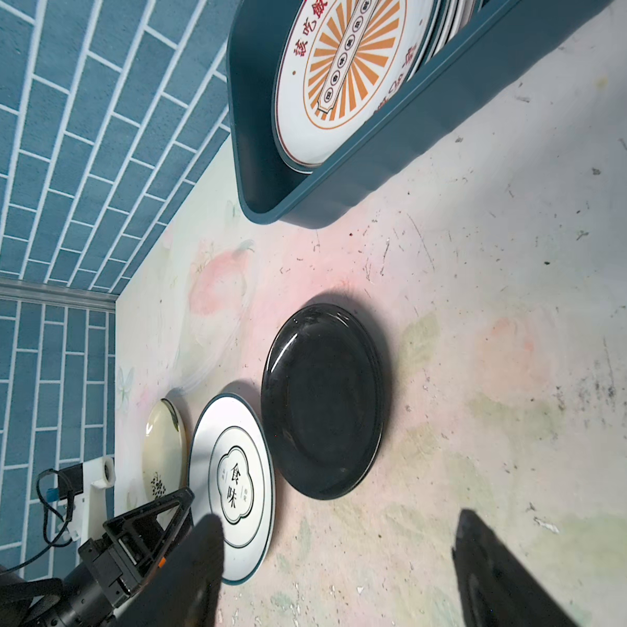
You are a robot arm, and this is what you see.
Prompt: how far sideways is the black plate located at 322,382 from the tool tip
Report lengths in inches.
Response: left 0.2 inches

Prompt: Is the plastic bin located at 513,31 less than 3.9 inches from where the fingers end?
Response: no

Prompt: Whether the cream plate located at 349,55 is to the gripper's right.
Response: yes

